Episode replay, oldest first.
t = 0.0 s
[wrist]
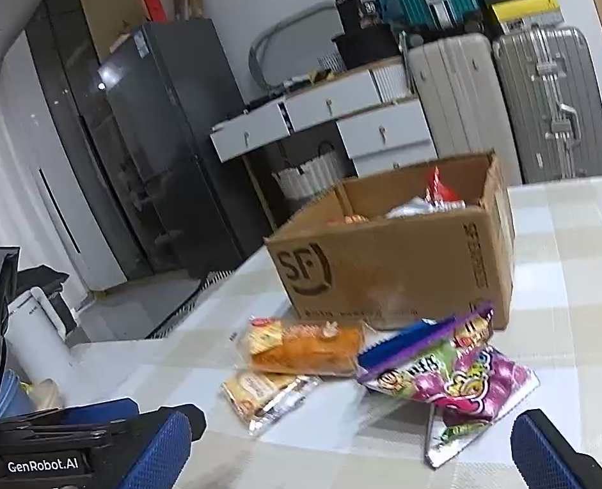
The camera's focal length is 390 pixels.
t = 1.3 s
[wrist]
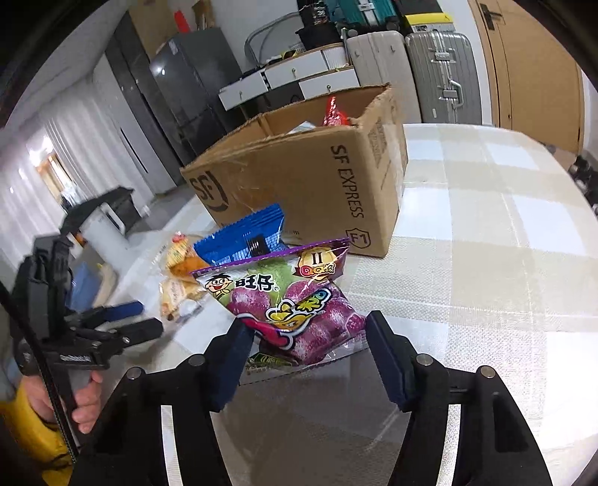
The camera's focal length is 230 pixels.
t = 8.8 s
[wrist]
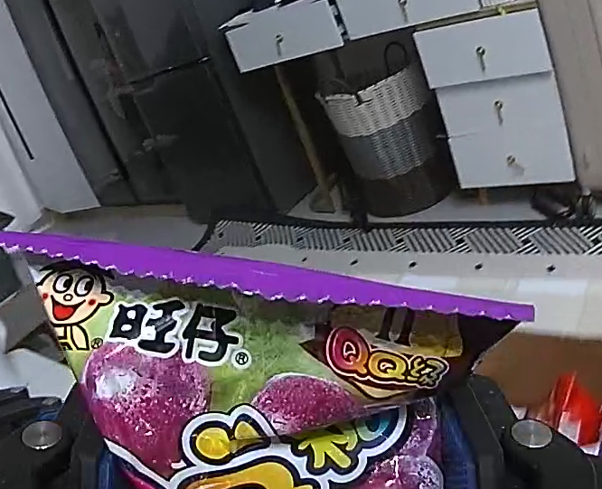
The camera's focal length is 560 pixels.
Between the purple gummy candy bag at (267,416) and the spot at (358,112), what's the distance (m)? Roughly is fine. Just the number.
2.0
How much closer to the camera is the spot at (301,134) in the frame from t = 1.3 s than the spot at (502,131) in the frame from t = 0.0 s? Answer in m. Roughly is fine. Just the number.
1.4
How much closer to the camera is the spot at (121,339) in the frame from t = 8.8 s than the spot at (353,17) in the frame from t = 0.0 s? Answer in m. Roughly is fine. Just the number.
1.6
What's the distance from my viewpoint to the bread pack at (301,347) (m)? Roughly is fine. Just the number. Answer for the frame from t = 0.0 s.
0.3
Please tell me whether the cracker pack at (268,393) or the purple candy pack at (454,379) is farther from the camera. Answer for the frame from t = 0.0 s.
cracker pack
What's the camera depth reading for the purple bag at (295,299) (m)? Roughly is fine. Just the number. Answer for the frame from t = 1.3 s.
0.1
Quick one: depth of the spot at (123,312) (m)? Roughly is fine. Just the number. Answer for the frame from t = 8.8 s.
0.1
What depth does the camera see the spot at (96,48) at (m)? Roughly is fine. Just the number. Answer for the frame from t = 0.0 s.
2.1
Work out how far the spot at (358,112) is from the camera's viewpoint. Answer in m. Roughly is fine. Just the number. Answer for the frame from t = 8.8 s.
2.0
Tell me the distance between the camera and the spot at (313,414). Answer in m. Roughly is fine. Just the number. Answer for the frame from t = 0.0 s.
0.3
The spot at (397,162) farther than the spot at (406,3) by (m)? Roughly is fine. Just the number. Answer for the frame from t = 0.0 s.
0.3
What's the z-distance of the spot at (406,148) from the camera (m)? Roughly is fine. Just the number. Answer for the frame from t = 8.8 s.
2.1
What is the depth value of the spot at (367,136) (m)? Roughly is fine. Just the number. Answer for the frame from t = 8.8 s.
2.0
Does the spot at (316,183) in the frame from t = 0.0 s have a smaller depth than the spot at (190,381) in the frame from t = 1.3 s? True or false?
False.
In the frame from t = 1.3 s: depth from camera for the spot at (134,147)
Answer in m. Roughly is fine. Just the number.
2.4
